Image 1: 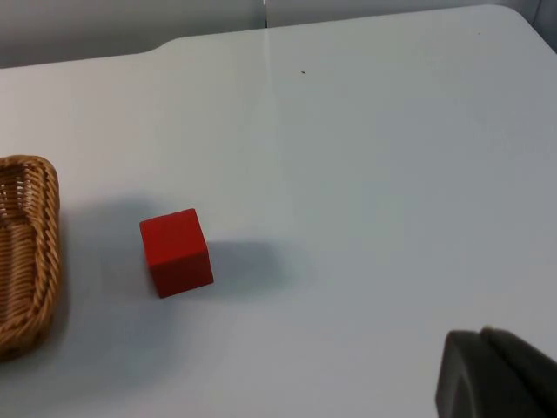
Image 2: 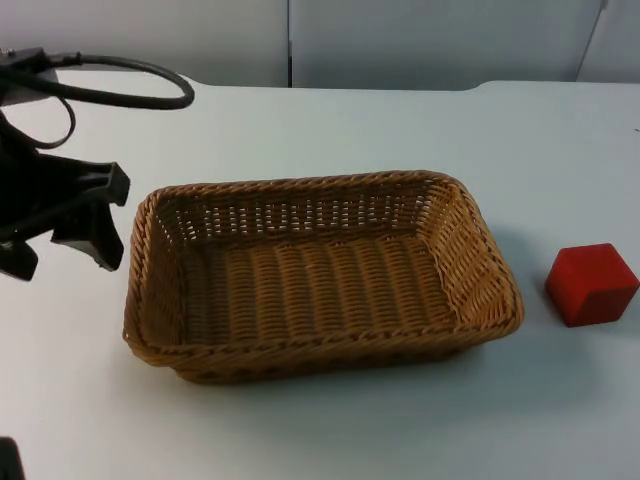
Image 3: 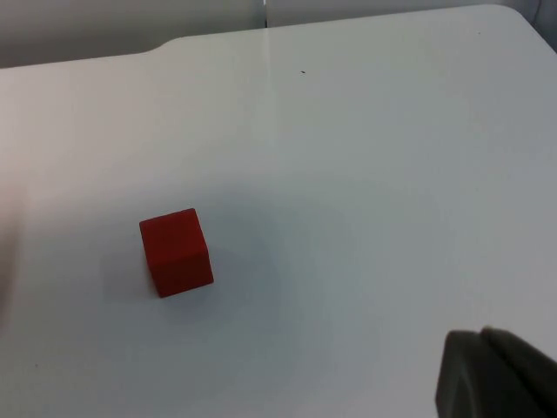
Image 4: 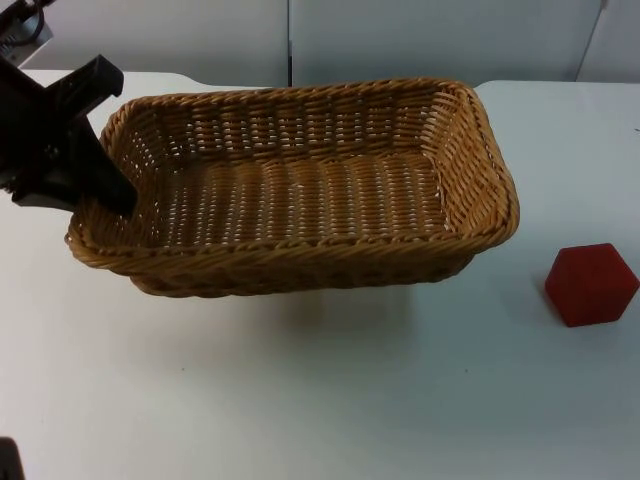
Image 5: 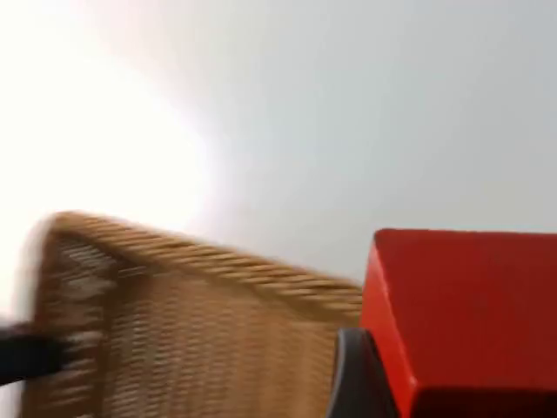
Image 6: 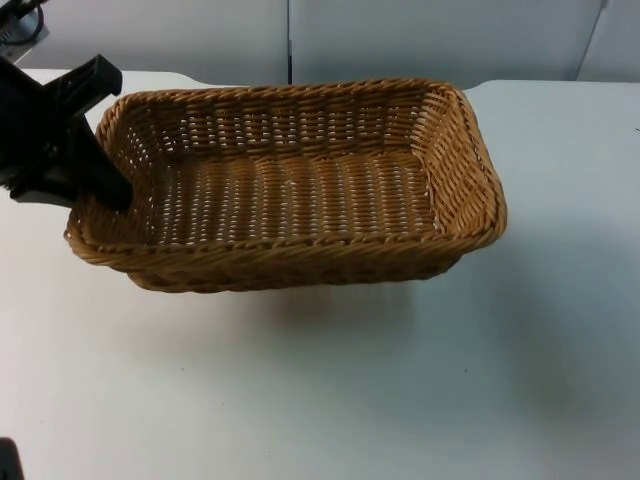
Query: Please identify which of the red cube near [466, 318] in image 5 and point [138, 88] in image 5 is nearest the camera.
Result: red cube near [466, 318] in image 5
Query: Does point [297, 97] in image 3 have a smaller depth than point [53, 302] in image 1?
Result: no
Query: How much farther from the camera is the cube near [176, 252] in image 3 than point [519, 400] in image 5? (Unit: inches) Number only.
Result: 13.7
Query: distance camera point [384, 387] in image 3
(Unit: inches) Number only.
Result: 15.8
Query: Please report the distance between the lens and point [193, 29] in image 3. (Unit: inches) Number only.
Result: 30.5
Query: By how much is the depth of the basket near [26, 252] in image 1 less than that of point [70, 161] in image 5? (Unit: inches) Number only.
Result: 4.0
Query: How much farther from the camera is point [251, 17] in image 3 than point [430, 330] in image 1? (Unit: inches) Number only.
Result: 13.4
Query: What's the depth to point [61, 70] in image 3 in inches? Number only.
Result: 27.8
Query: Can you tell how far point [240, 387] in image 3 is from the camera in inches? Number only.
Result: 16.0
